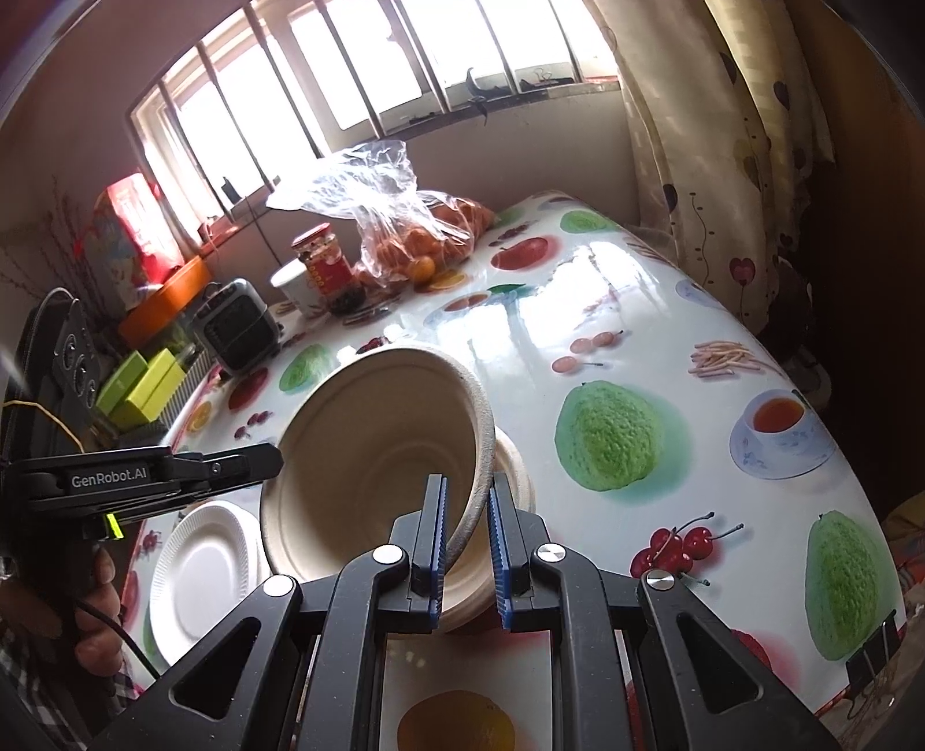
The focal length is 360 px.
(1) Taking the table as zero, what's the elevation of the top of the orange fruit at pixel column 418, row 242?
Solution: About 0.069 meters
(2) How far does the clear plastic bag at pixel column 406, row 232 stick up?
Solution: About 0.214 meters
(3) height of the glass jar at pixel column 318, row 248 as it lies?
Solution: About 0.142 meters
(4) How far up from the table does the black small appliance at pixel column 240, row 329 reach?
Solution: About 0.144 meters
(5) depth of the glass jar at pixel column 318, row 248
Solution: About 0.441 meters
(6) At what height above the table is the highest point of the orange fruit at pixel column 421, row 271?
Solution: About 0.035 meters
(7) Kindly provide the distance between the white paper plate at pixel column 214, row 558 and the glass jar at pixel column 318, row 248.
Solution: About 0.407 meters
